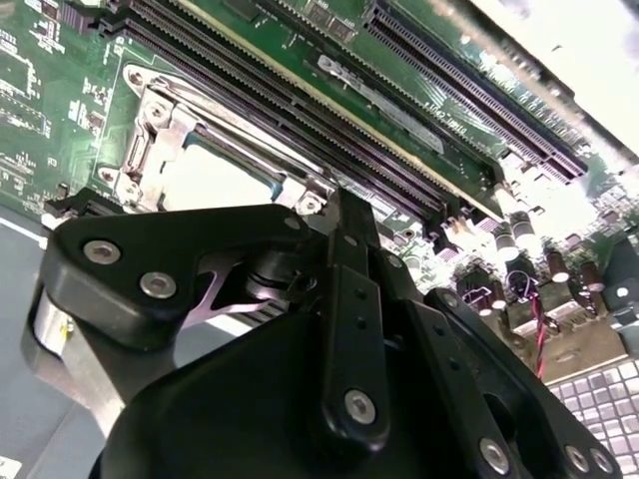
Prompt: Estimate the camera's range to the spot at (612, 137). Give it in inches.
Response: Looks like 5.2 inches.

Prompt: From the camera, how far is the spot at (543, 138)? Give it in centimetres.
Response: It's 12.7 centimetres away.

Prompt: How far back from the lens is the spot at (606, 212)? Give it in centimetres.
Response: Depth: 15.3 centimetres.

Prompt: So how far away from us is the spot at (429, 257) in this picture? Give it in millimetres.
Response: I'd say 185 millimetres.

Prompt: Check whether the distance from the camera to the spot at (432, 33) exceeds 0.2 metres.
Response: nope

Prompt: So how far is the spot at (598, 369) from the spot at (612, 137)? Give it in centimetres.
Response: I'd say 9.4 centimetres.

